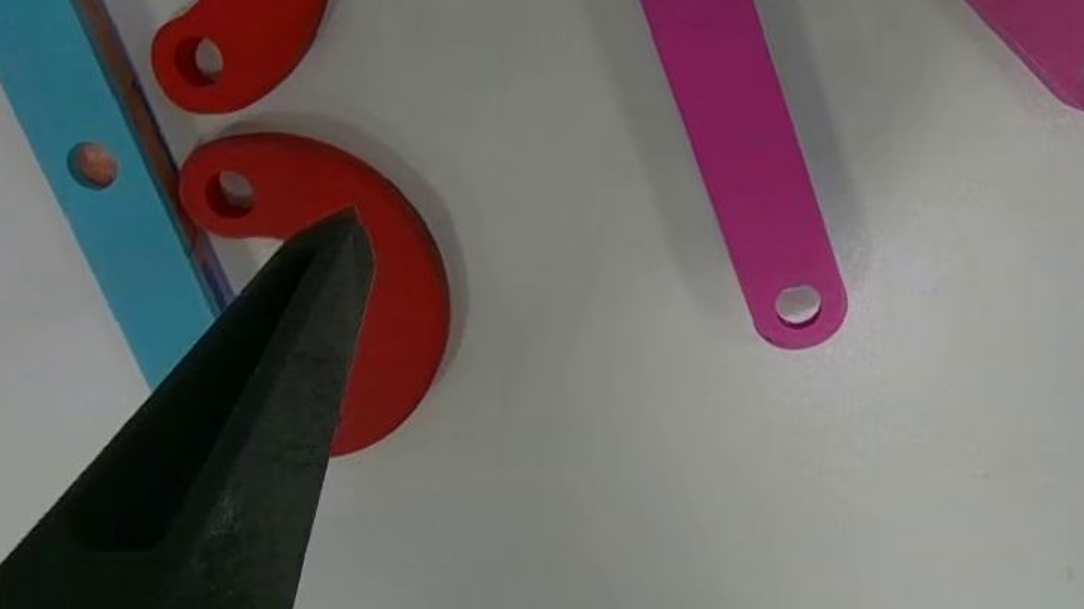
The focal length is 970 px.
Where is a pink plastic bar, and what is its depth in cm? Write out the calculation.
Pixel: (761, 175)
Endpoints: (659, 53), (759, 18)
Apparent span = sqrt((759 - 659)**2 + (53 - 18)**2) = 106 px
Actual span ~ 2.0 cm
Depth = focal length * actual span / apparent span = 970 * 2.0 / 106 = 18.3 cm
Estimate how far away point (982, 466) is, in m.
0.223
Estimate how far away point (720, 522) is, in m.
0.228
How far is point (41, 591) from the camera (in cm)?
7.0
